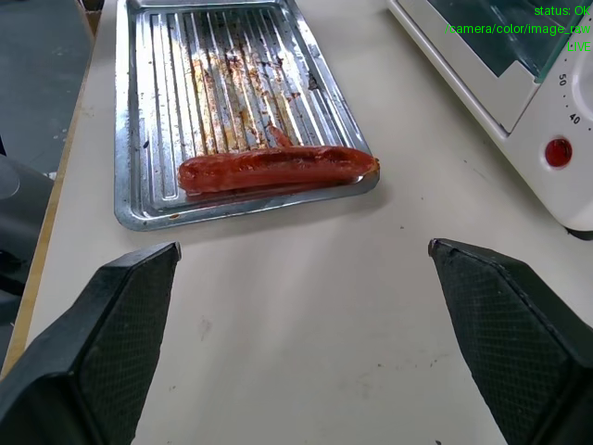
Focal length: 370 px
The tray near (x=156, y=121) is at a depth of 23.6 cm.
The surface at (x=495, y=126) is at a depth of 20.9 cm.
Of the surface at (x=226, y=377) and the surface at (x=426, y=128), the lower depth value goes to the surface at (x=226, y=377).
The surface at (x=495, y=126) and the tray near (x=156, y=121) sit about 20.6 cm from each other.
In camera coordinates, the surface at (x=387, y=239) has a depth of 19.4 cm.
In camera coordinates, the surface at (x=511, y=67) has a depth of 19.2 cm.
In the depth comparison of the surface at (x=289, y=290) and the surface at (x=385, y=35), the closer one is the surface at (x=289, y=290).
